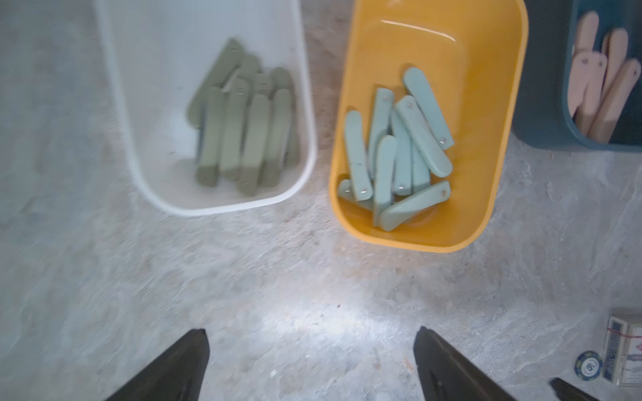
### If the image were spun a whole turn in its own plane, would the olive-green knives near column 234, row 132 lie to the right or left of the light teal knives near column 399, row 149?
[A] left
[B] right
[A] left

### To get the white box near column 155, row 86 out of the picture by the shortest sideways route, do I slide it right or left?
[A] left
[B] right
[A] left

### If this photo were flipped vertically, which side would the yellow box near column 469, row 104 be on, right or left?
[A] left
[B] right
[B] right

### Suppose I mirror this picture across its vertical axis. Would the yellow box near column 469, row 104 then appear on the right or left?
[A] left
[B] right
[A] left

